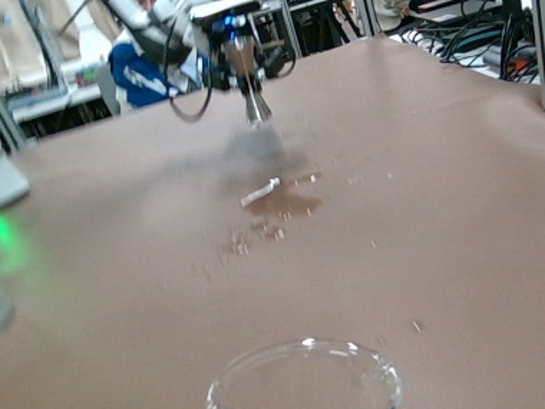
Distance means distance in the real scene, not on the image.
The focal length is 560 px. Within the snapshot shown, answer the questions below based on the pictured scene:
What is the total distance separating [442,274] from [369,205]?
0.19 m

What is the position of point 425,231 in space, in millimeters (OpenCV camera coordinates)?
(157, 28, 557)

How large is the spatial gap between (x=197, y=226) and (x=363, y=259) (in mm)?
297

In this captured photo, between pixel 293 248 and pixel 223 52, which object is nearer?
pixel 293 248

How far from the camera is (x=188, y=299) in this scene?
593mm

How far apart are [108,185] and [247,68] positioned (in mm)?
409

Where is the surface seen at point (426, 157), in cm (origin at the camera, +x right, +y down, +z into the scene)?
(21.0, -6.4, 73.9)

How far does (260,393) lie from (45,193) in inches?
45.62

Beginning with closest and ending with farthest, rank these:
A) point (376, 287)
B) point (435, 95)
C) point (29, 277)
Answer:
1. point (376, 287)
2. point (29, 277)
3. point (435, 95)

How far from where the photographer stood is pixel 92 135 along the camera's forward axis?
1.67m

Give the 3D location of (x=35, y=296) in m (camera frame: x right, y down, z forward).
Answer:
(-0.292, 0.115, 0.727)

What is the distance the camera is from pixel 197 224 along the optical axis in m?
0.78

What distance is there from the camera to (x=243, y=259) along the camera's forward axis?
2.089 ft

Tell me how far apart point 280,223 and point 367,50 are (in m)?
1.06

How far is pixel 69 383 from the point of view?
0.52 meters

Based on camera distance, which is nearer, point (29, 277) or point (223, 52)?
point (29, 277)

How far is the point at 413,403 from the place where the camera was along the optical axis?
1.171 ft

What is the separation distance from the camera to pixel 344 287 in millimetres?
514

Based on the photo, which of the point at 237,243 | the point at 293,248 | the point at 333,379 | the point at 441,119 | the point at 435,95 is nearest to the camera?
the point at 333,379

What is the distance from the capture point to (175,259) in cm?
69.7

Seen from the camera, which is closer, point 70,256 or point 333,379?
point 333,379

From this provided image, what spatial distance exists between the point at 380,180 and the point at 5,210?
2.718ft

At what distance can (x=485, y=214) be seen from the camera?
1.805 ft
